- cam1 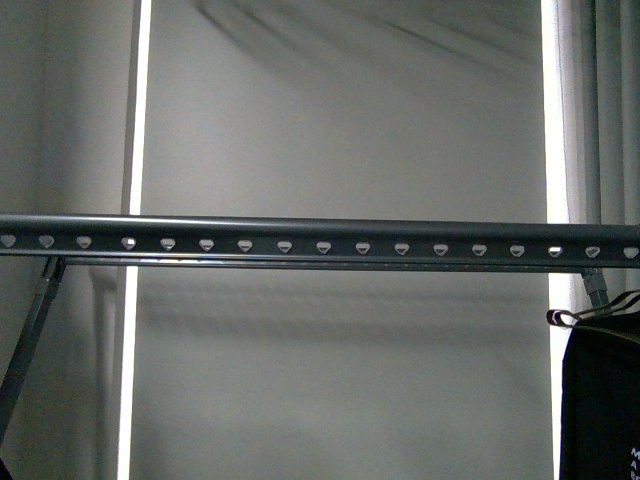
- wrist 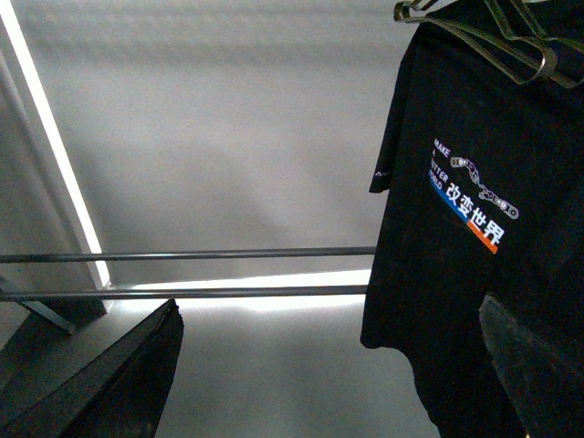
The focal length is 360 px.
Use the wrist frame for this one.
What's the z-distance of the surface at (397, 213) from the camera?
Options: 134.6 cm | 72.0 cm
72.0 cm

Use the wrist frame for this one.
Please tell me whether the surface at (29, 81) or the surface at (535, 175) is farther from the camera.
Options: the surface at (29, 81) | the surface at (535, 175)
the surface at (29, 81)

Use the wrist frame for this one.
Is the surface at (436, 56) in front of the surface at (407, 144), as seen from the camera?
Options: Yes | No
Yes

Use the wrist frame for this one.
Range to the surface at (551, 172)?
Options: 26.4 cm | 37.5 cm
37.5 cm

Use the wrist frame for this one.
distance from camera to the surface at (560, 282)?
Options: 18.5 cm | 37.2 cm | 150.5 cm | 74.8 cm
37.2 cm

